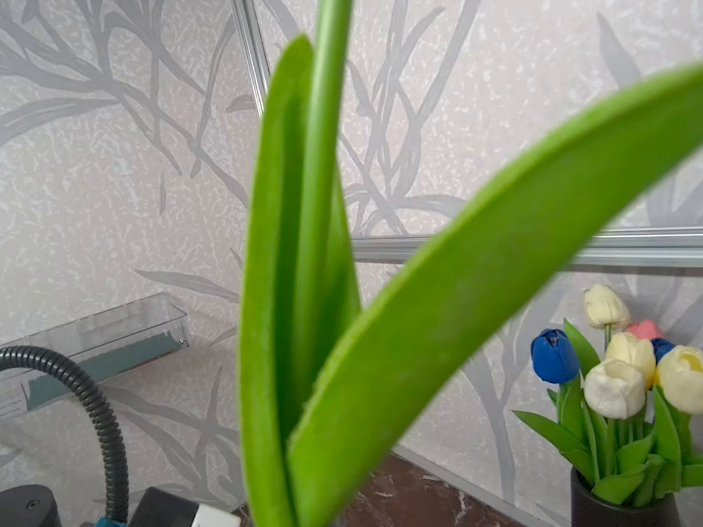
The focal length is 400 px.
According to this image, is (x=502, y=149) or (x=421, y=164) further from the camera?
(x=421, y=164)

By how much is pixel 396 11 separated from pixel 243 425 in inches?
24.41

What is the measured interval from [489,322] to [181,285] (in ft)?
2.446

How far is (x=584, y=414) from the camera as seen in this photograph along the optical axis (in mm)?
392

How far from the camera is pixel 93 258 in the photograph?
0.628 metres

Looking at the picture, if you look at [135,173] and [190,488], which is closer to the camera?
[135,173]

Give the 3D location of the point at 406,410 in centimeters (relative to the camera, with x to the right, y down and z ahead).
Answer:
(0.9, 2.4, 7.1)

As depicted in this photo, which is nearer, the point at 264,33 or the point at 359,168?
the point at 359,168

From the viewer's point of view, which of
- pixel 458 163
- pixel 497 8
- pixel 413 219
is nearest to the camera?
pixel 497 8

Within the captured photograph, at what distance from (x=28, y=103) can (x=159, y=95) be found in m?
0.207

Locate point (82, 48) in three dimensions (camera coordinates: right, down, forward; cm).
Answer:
(-44.5, -33.3, 60.9)

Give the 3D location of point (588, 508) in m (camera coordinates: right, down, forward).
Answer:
(0.202, 0.201, 0.391)

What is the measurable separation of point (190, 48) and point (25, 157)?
0.345 m

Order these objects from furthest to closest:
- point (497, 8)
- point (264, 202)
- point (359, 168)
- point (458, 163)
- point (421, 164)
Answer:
point (359, 168) > point (421, 164) > point (458, 163) > point (497, 8) > point (264, 202)

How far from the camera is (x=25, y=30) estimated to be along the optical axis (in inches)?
21.93

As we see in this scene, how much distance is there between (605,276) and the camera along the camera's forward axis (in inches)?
19.59

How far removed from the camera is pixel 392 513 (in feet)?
2.201

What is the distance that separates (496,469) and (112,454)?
0.654 m

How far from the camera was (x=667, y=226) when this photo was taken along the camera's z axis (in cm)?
44.5

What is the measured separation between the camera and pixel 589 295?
44.0 centimetres

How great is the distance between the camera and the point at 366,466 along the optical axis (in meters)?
0.073

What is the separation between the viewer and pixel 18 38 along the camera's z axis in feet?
1.809

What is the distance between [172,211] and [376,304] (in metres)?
0.738
